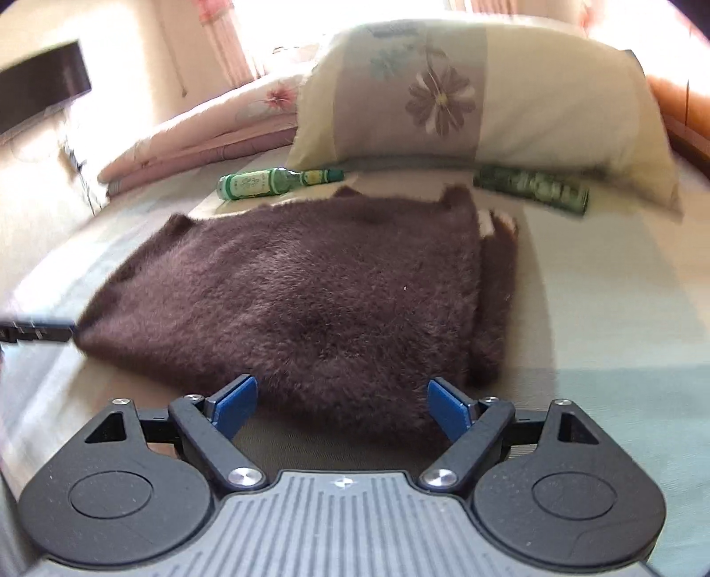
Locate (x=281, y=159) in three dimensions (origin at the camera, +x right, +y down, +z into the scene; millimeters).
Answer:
(-141, -333, 694)

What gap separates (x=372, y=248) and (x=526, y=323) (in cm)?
14.2

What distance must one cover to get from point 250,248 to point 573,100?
454 mm

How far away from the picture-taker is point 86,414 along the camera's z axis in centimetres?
23.7

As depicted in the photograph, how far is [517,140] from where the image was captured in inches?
14.36

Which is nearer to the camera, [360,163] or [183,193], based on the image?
[360,163]

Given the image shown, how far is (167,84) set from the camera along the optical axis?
181.3 centimetres

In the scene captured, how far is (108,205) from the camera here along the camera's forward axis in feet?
3.305

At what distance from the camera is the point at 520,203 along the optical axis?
1.147ft

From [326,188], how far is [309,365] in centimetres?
36.4

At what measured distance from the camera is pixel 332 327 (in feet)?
0.710

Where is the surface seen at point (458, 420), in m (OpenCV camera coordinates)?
(0.037, 0.037, 0.098)

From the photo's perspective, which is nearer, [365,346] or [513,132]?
[365,346]

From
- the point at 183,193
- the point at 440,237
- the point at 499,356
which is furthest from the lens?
the point at 183,193

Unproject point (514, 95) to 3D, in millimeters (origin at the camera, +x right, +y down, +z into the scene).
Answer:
(231, -283, 335)

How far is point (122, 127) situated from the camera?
156.9 centimetres

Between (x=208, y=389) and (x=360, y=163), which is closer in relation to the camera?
(x=208, y=389)

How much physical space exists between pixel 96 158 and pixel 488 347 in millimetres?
2213

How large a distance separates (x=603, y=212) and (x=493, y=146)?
17.7 cm

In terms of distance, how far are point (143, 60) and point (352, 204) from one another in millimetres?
2493

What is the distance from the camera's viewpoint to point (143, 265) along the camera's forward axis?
379 mm

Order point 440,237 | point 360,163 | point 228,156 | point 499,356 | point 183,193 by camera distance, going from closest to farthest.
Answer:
1. point 499,356
2. point 440,237
3. point 360,163
4. point 183,193
5. point 228,156

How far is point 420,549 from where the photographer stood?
3.8 centimetres
